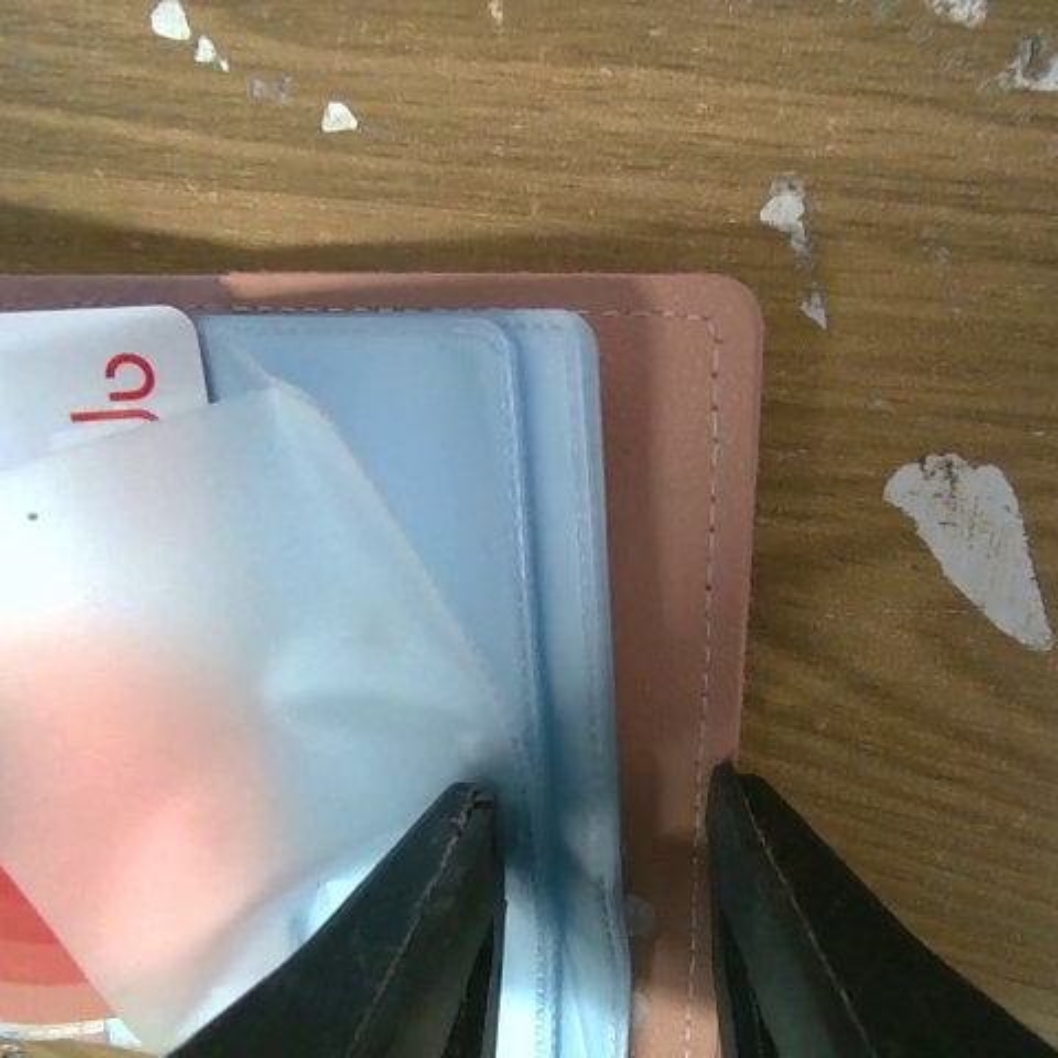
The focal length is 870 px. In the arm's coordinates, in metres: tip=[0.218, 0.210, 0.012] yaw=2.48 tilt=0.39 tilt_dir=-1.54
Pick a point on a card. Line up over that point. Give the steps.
Card: at (5, 386)
Where the gripper would land: (607, 828)
Gap right in the image ≈ -0.057 m
Gap up in the image ≈ 0.048 m
Image right, in the arm's axes = (cos(yaw), sin(yaw)) = (cos(2.48), sin(2.48)) = (-0.789, 0.614)
Image up, in the arm's axes = (-sin(yaw), cos(yaw)) = (-0.614, -0.789)
Move = gap right × image right + gap up × image up = -0.057 × (-0.789, 0.614) + 0.048 × (-0.614, -0.789) = (0.016, -0.073) m
Target = tip + move = (0.218, 0.210) + (0.016, -0.073) = (0.234, 0.137) m
Length of the move = √(0.016² + (-0.073)²) = 0.075 m
Lined up to begin with (within 0.02 m)? 0.075 ≥ 0.02, so no
